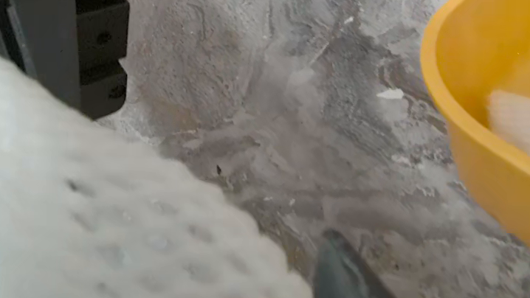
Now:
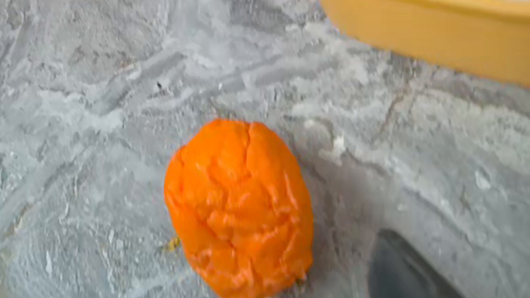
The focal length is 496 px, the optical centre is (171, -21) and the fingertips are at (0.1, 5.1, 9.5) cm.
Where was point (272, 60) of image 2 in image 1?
[365, 193]
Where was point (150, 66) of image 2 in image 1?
[214, 141]
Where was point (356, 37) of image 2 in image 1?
[489, 211]
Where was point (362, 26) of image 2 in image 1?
[503, 203]
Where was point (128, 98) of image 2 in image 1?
[180, 170]
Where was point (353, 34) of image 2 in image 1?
[487, 206]
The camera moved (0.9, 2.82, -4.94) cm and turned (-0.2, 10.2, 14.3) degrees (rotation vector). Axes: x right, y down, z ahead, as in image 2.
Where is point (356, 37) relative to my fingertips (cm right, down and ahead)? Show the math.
Match in image 1: (489, 211)
Lens distortion: small
Corrected for the turn = (489, 211) rotated by (0.2, -10.2, -14.3) degrees = (417, 120)
Parallax in y = 120 − 37 = 83 px
Pixels from centre = 120 − (-21) = 141 px
Depth = (focal length × move down − pixels from centre × move ahead) / parallax = (496 × 2.82 − 141 × (-4.94)) / 83 = (1398.72 − (-696.54)) / 83 = 2095.26 / 83 = 25.2 cm
Right of the camera ≈ 9.5 cm
Down from the camera ≈ 2.8 cm
From the fingertips = (right, down, depth) − fingertips = (9.5, 2.8, 25.2) − (0.1, 5.1, 9.5) = (9.4, -2.3, 15.7) cm
Would closing now pinch that exact spot? no
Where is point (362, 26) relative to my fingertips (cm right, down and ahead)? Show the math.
Match in image 1: (503, 203)
Lens distortion: small
Corrected for the turn = (503, 203) rotated by (0.2, -10.2, -14.3) degrees = (427, 109)
Parallax in y = 109 − 26 = 83 px
Pixels from centre = 109 − (-21) = 130 px
Depth = (focal length × move down − pixels from centre × move ahead) / parallax = (496 × 2.82 − 130 × (-4.94)) / 83 = (1398.72 − (-642.2)) / 83 = 2040.92 / 83 = 24.6 cm
Right of the camera = (x − centre x) × depth / focal length = (362 − 171) × 24.6 / 496 = 9.5 cm
Down from the camera = (y − centre y) × depth / focal length = (26 − (-21)) × 24.6 / 496 = 2.3 cm
From the fingertips = (right, down, depth) − fingertips = (9.5, 2.3, 24.6) − (0.1, 5.1, 9.5) = (9.4, -2.8, 15.1) cm
Would closing now pinch that exact spot? no
